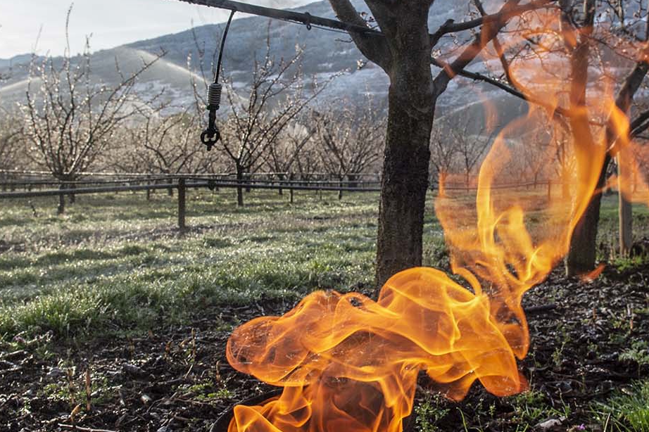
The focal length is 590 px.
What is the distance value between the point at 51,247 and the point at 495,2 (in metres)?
8.28

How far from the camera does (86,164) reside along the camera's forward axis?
73.3ft

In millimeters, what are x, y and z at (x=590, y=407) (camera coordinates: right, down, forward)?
(1537, 1107, 3274)

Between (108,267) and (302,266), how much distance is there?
8.75ft

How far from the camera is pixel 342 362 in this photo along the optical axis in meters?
2.19

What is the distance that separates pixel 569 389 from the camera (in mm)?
3580

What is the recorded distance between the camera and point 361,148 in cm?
3062

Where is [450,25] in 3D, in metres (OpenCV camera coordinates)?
(0.78, -1.19, 3.58)

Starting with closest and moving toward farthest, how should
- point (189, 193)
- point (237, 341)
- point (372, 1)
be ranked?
point (237, 341), point (372, 1), point (189, 193)

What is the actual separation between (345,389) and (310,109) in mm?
25506

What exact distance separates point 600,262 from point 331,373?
24.3 feet

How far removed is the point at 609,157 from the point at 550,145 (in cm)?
150

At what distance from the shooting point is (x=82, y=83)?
73.7 feet

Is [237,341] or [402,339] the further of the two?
[237,341]

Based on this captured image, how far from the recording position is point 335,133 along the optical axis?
33708 mm

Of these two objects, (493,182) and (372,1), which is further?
(493,182)

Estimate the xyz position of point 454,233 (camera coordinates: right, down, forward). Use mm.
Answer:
(2755, 365, 12210)

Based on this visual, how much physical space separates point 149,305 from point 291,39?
4994 centimetres

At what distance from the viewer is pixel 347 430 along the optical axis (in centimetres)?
208

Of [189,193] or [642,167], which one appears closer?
[642,167]

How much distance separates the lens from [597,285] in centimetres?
679

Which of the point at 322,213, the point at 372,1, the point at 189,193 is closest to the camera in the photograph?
the point at 372,1

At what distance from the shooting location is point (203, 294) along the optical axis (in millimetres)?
6395
